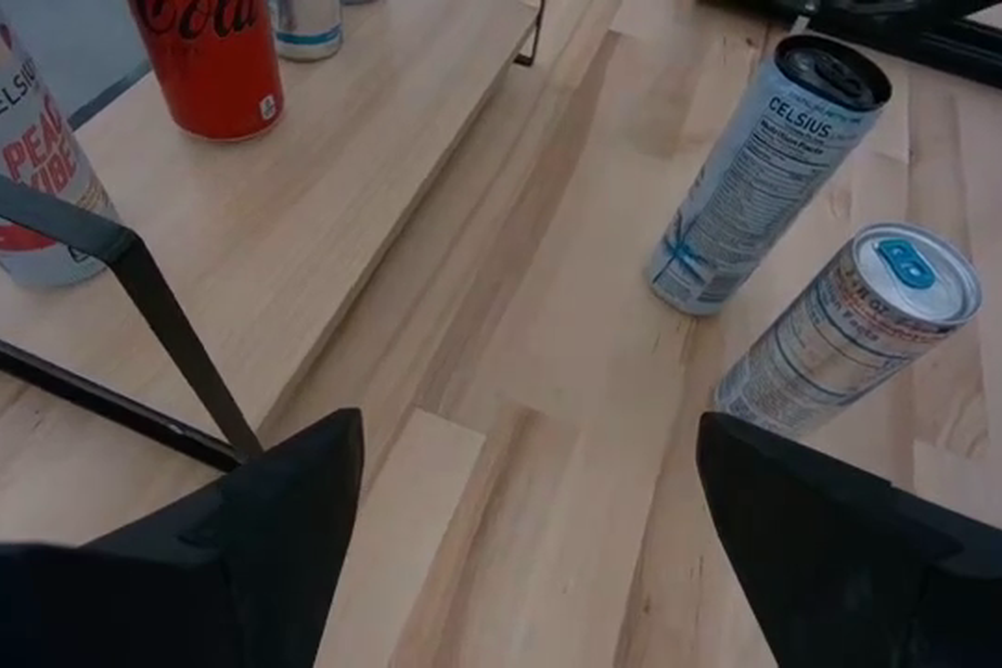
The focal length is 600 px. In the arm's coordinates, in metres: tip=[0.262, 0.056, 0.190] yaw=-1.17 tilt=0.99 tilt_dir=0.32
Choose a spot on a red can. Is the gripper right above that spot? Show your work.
Red can: at (208, 36)
Where the gripper would land: (463, 647)
Error right in the image ≈ -0.143 m
Error up in the image ≈ 0.249 m
Image right, in the arm's axes = (cos(yaw), sin(yaw)) = (cos(-1.17), sin(-1.17)) = (0.390, -0.921)
Image up, in the arm's axes = (-sin(yaw), cos(yaw)) = (0.921, 0.390)
Move = error right × image right + error up × image up = -0.143 × (0.390, -0.921) + 0.249 × (0.921, 0.390) = (0.174, 0.229) m
Target = tip + move = (0.262, 0.056) + (0.174, 0.229) = (0.436, 0.285) m
Distance to move = √(0.174² + 0.229²) = 0.288 m
Lined up (within 0.02 m)? 0.288 ≥ 0.02, so no
